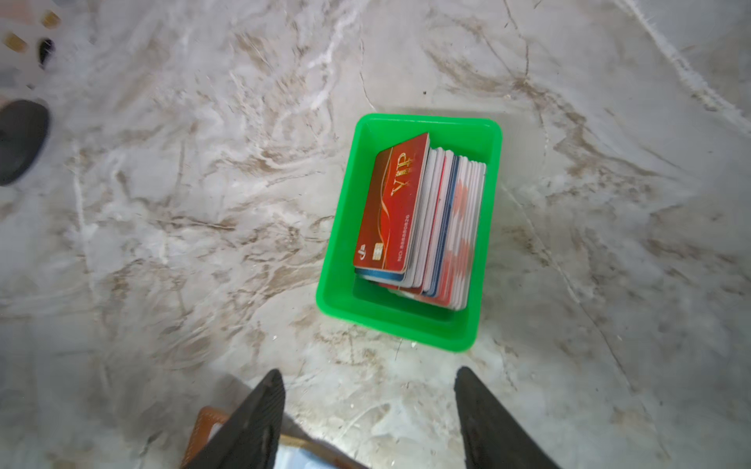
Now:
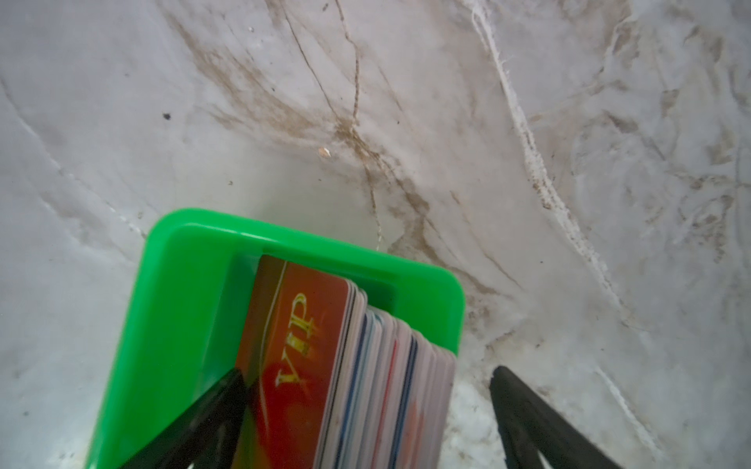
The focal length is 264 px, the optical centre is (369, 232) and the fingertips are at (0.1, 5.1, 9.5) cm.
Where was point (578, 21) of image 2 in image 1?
out of view
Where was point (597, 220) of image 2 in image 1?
out of view
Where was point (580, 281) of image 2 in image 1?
out of view
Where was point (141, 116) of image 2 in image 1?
[413, 94]
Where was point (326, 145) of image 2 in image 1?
[508, 93]
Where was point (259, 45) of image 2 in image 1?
[468, 52]
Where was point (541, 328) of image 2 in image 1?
[717, 204]
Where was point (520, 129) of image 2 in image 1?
[671, 58]
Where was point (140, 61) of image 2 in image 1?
[413, 72]
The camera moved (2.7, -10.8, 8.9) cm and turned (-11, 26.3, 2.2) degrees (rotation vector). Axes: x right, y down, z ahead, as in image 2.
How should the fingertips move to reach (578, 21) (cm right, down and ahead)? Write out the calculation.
In image 1: out of view, so can't triangulate
Depth ≈ 15.5 cm
Right of the camera ≈ 12.3 cm
Down from the camera ≈ -11.6 cm
Offset = (right, down, depth) - fingertips = (12.3, -11.6, 15.5) - (0.1, 5.1, 9.5) = (12.2, -16.7, 6.0) cm
If I closed now, would that point be between the fingertips? no
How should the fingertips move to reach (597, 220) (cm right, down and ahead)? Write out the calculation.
In image 1: out of view, so can't triangulate
Depth ≈ 15.1 cm
Right of the camera = (x - centre x) · depth / focal length = (597 - 369) · 15.1 / 264 = 13.0 cm
Down from the camera = (y - centre y) · depth / focal length = (220 - 232) · 15.1 / 264 = -0.7 cm
Offset = (right, down, depth) - fingertips = (13.0, -0.7, 15.1) - (0.1, 5.1, 9.5) = (12.9, -5.8, 5.6) cm
If I closed now, would that point be between the fingertips? no
